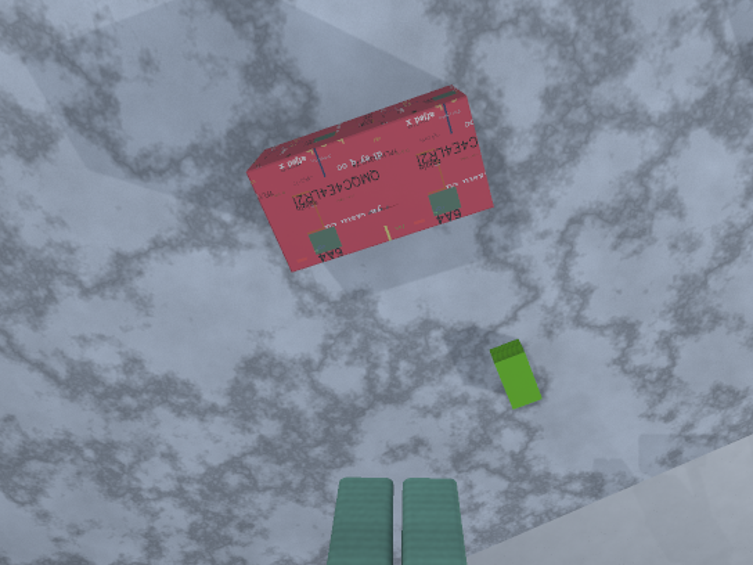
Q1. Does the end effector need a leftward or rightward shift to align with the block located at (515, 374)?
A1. right

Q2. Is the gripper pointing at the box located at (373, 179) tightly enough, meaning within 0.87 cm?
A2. No

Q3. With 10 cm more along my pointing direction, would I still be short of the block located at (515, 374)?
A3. Yes

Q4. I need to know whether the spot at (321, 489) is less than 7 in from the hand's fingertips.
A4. No

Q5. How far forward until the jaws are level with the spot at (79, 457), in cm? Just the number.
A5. 26.7

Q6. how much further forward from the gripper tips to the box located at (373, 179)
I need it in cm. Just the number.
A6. 21.1

